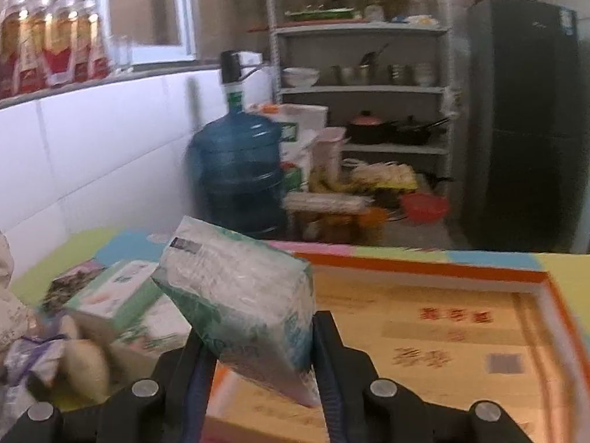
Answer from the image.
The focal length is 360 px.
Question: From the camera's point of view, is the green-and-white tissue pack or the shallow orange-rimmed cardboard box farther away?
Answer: The shallow orange-rimmed cardboard box.

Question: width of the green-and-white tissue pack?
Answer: Approx. 5 cm.

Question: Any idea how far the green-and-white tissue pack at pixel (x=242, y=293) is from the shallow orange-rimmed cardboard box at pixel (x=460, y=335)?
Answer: Approx. 28 cm.

